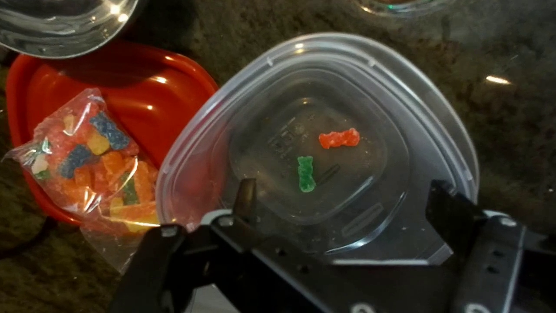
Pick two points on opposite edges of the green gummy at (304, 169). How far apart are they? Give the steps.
Real size ≈ 3.0 cm
Endpoints: (303, 156), (308, 192)
Size in pixels = √((308 − 303)² + (192 − 156)²) = 36 px
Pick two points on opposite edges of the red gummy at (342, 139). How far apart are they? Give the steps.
Real size ≈ 3.1 cm
Endpoints: (319, 143), (360, 136)
Size in pixels = √((360 − 319)² + (143 − 136)²) = 42 px
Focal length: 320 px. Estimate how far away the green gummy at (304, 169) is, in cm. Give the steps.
Distance from the camera = focal length × real size / size in pixels = 320 × 3.0 / 36 = 26.7 cm
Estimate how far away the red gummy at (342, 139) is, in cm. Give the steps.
Distance from the camera = focal length × real size / size in pixels = 320 × 3.1 / 42 = 23.6 cm
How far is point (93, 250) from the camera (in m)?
0.30
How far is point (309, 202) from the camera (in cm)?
26.5
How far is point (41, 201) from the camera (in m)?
0.26
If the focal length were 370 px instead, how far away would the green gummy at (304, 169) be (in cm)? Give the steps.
Distance from the camera = focal length × real size / size in pixels = 370 × 3.0 / 36 = 30.8 cm
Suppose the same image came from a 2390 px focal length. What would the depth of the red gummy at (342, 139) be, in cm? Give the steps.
Distance from the camera = focal length × real size / size in pixels = 2390 × 3.1 / 42 = 176.4 cm
